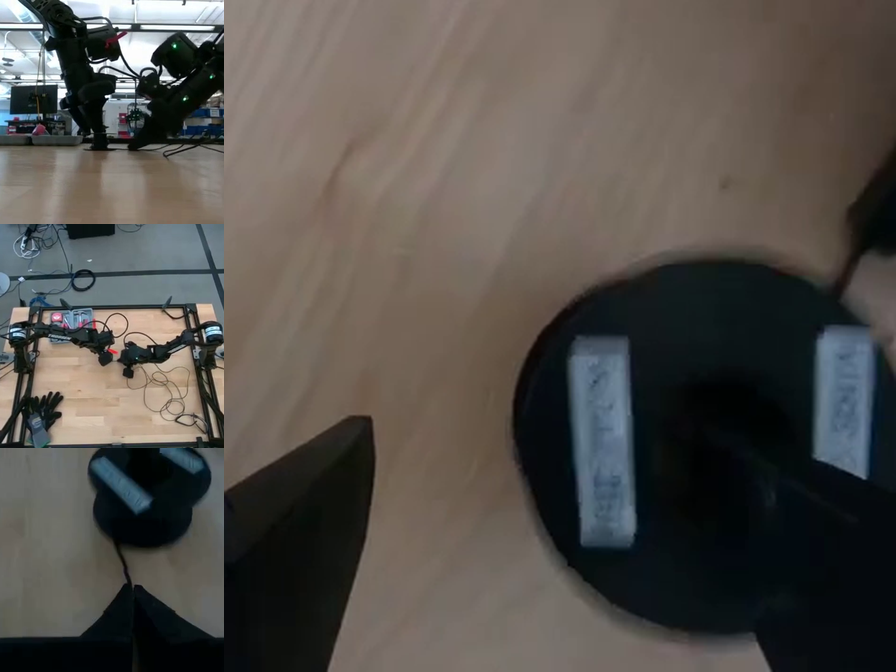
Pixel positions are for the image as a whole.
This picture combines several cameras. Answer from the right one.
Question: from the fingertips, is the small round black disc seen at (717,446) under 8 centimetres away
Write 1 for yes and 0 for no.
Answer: 1

